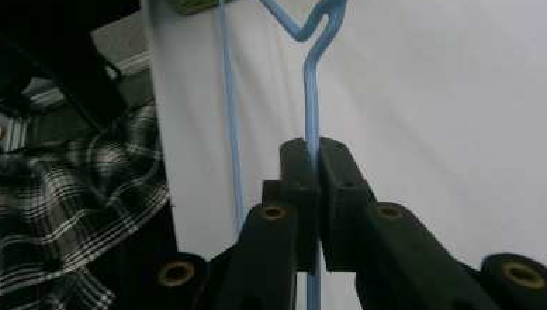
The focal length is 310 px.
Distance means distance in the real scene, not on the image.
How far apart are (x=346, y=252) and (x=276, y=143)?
179mm

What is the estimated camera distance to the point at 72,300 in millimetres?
236

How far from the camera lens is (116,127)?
1.287 ft

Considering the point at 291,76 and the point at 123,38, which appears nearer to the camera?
the point at 291,76

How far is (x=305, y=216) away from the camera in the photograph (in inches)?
3.16

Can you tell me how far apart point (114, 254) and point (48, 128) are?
4.029 ft

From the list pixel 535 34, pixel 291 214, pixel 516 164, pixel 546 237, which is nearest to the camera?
pixel 291 214

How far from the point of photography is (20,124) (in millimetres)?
1210

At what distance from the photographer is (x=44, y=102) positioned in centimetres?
124.1

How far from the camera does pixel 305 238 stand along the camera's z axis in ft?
0.265

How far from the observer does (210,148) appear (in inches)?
10.44

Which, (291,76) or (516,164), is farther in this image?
(291,76)

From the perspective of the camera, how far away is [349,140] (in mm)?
243

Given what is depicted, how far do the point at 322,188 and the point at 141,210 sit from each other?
257mm

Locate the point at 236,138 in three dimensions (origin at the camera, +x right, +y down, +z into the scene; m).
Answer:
(-0.031, -0.014, 0.264)

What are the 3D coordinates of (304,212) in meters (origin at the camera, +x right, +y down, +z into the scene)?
(0.008, 0.015, 0.080)

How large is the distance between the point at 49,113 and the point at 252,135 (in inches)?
52.32
